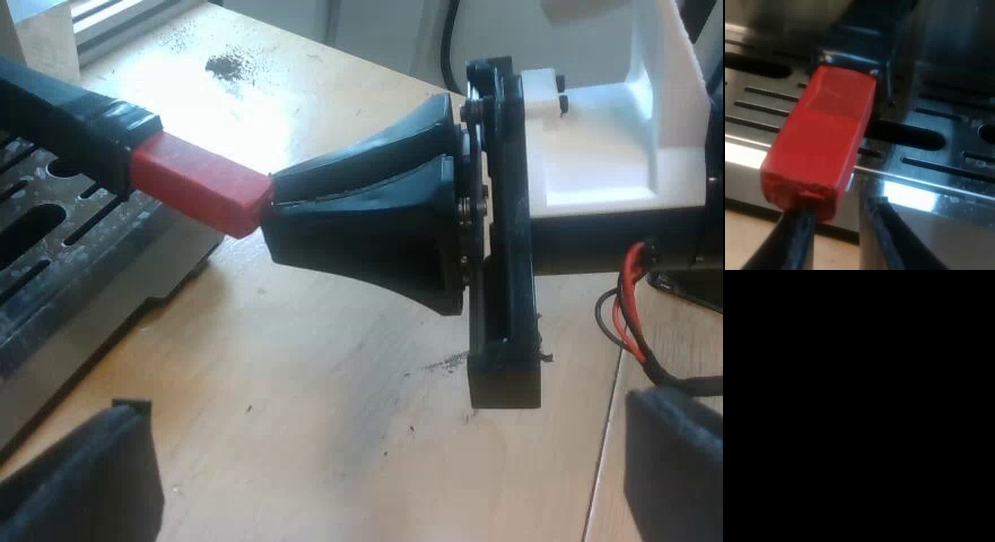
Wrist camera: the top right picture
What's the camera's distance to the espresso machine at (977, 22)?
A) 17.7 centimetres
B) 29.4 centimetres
B) 29.4 centimetres
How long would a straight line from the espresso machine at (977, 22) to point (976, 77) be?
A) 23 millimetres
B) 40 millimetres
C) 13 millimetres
B) 40 millimetres
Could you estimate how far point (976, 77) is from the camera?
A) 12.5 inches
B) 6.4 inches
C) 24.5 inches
A) 12.5 inches
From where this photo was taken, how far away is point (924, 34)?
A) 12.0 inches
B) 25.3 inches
A) 12.0 inches
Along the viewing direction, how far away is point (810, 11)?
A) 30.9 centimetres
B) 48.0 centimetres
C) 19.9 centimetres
A) 30.9 centimetres
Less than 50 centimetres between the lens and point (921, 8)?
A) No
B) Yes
B) Yes
